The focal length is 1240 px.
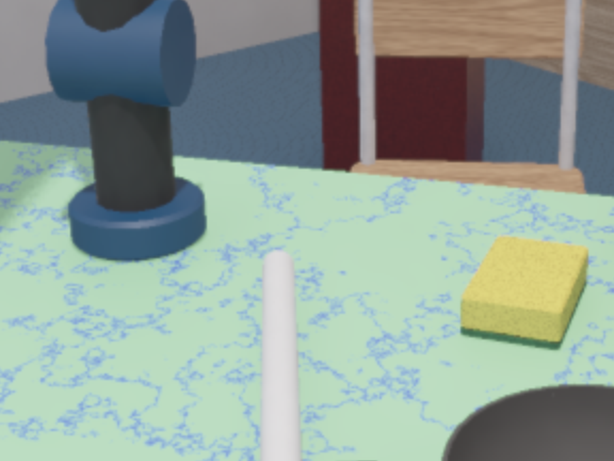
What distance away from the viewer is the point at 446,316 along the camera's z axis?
915 millimetres

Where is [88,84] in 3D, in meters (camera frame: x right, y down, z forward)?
(-0.172, -0.115, 0.976)

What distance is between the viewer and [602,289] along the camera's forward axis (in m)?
0.947

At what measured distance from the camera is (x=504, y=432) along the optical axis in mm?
707

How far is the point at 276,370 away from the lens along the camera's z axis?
2.641ft

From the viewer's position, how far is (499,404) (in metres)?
0.703

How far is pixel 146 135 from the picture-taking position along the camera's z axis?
1002 millimetres

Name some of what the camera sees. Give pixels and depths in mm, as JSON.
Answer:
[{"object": "sponge", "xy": [525, 293], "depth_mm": 876}, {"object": "hammer", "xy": [280, 434], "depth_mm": 738}]

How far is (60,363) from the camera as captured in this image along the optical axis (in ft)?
2.864

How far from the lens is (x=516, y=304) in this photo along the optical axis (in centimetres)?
86.3

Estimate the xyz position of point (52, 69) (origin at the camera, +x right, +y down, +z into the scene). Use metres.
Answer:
(-0.200, -0.127, 0.976)
